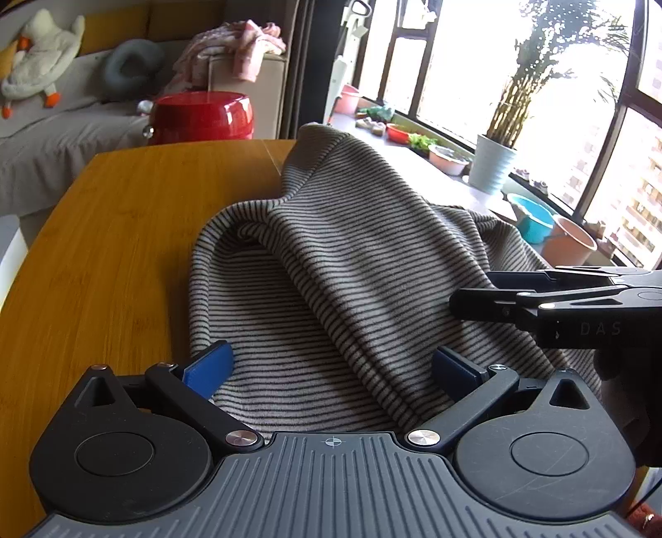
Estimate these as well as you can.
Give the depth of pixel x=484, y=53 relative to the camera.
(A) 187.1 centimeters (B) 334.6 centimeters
A
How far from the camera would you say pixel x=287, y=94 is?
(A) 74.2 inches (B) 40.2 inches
B
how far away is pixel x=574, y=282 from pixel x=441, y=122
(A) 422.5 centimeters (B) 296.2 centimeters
B
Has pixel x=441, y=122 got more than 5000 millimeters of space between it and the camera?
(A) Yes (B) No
B
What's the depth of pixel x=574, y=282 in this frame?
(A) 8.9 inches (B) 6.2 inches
B
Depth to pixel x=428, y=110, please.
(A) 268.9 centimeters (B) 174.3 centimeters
A
